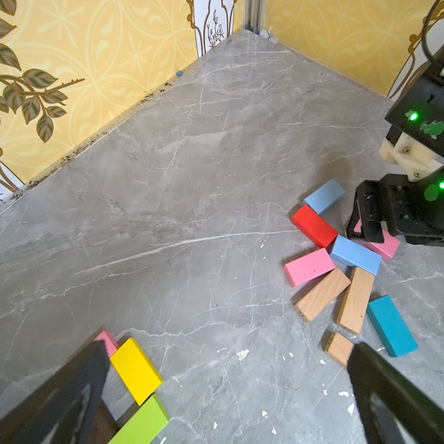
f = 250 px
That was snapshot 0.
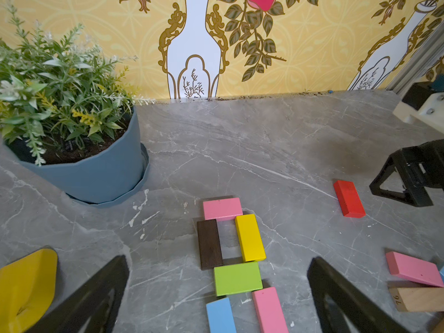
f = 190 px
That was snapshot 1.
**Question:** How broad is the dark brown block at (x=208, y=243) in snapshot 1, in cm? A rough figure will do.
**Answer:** 3 cm

